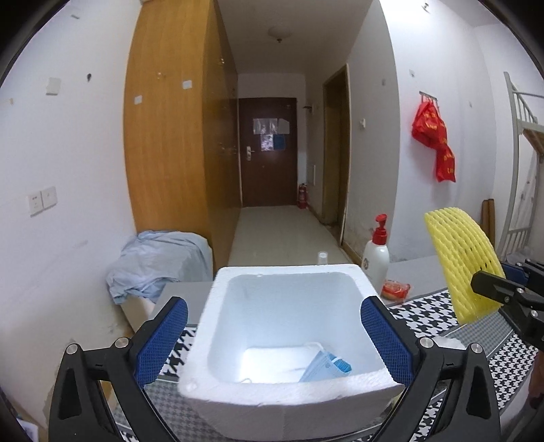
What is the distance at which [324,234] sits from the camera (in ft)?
8.747

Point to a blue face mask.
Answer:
(326, 366)

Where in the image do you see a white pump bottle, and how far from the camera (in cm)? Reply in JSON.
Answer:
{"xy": [376, 260], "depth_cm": 33.7}

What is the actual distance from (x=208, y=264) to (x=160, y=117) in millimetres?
1022

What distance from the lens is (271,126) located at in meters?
3.352

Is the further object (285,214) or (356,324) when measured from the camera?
(285,214)

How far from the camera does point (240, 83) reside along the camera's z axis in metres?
2.983

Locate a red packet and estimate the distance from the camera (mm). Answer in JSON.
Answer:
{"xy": [394, 291], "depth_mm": 403}

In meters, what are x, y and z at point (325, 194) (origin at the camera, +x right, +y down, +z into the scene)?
(0.714, -0.572, 2.801)

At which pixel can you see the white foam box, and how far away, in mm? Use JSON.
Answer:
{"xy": [286, 405], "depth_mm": 102}

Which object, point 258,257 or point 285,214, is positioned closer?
point 258,257

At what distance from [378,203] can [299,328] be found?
150.9 cm

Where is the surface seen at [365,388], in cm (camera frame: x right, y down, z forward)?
(6.3, 10.4, 10.5)

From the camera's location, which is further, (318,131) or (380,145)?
(318,131)

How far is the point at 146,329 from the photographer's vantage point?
0.237ft

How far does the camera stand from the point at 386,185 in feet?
4.472

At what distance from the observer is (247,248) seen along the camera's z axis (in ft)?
7.697

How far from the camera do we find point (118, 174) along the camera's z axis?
104.2cm

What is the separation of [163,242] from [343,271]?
124.4cm

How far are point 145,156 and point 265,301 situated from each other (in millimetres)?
1338

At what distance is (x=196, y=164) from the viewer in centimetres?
118.2
